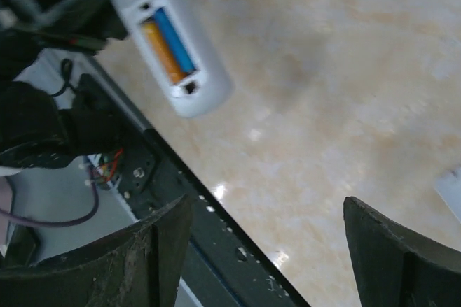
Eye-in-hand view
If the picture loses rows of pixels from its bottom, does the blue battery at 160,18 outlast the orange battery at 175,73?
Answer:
yes
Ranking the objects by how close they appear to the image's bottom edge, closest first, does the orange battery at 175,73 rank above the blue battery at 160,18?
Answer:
yes
